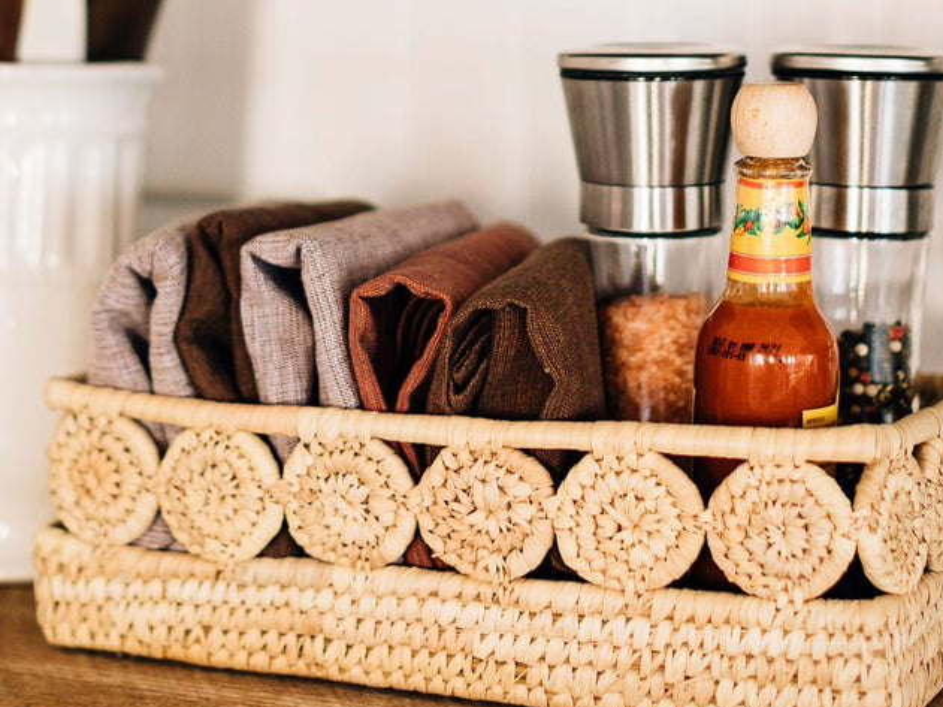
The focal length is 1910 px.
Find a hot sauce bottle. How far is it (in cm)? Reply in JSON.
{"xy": [768, 286], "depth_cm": 63.2}
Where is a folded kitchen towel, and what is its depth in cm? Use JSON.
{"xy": [153, 325], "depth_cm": 68.4}
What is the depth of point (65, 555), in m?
0.70
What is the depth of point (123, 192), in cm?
77.4
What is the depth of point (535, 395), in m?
0.65
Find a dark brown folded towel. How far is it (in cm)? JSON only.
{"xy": [525, 357], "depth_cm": 65.1}
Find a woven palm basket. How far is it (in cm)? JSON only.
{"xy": [514, 531], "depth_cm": 64.1}
